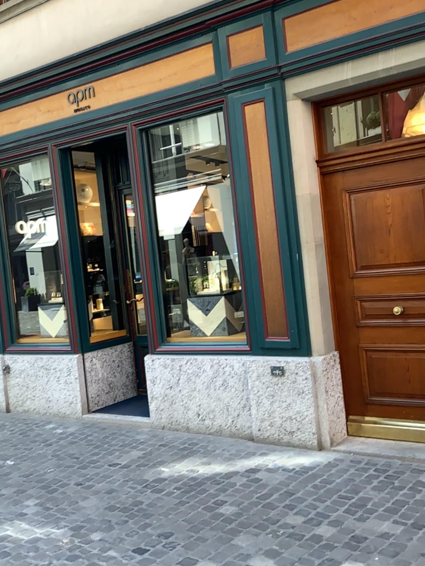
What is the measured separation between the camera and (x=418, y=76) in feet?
14.2

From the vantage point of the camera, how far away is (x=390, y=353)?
493 centimetres

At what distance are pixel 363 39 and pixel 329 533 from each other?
3171 mm

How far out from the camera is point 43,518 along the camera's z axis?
161 inches

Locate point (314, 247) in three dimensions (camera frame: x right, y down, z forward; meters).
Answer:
(0.77, -0.27, 4.94)

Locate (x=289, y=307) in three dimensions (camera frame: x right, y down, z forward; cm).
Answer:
(59, 19, 502)

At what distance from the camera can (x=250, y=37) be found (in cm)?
491

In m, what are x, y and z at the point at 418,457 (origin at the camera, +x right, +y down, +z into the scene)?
(1.42, 1.21, 4.59)

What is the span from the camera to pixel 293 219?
4.91 metres

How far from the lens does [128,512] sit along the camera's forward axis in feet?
13.4

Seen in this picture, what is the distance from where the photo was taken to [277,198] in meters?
4.97

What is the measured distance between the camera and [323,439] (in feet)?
16.3

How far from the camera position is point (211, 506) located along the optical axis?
407 centimetres
